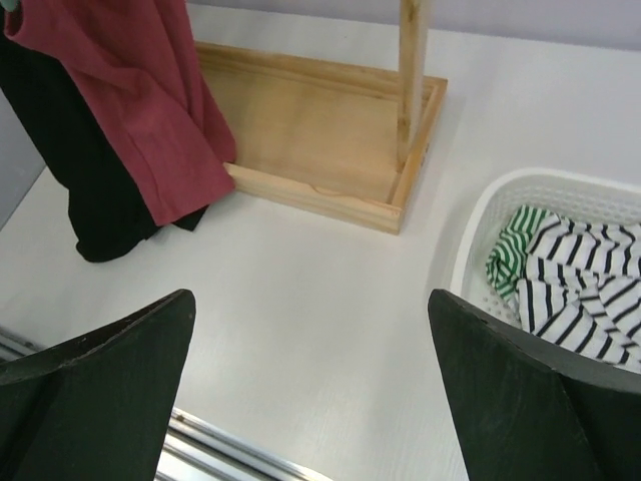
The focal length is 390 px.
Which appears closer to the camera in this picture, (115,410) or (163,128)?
(115,410)

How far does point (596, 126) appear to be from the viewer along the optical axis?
1.809 ft

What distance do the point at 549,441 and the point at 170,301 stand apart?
4.26 inches

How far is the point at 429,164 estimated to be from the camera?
0.572 m

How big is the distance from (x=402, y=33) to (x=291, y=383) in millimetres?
400

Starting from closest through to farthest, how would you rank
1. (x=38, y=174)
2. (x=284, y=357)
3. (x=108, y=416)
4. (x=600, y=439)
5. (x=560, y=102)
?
(x=600, y=439), (x=108, y=416), (x=284, y=357), (x=560, y=102), (x=38, y=174)

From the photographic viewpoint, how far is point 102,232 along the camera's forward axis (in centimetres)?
58.8

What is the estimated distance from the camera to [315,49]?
706 mm

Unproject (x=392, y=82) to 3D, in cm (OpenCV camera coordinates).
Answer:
(10.9, -24.5, 59.3)

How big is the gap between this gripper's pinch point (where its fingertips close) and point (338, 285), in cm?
37.4

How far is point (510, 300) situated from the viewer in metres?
0.453

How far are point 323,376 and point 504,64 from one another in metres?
0.554

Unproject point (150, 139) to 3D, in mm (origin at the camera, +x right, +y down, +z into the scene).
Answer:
(-227, -140, 523)

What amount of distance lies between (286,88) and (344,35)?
0.156 metres

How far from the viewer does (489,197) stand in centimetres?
44.0

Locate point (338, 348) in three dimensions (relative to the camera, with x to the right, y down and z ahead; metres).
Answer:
(0.022, 0.130, 0.488)

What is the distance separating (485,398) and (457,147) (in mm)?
532

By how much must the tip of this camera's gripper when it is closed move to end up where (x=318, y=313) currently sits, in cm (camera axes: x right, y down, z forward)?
(0.2, 7.0, 36.1)

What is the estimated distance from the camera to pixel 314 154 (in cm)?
60.6

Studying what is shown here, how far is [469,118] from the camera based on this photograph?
0.592m

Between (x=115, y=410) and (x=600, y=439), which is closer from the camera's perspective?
(x=600, y=439)

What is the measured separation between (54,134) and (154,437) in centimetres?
55.6

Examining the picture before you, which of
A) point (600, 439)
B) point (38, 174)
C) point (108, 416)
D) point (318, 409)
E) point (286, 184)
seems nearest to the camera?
point (600, 439)

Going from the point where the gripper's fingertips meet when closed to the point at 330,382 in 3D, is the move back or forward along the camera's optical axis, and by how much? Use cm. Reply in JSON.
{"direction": "forward", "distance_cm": 32.5}

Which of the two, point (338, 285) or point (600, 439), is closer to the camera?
point (600, 439)

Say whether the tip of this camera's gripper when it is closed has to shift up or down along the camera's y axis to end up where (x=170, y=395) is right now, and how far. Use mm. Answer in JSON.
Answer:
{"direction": "down", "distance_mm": 28}

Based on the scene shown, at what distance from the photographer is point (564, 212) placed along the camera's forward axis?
1.547 ft
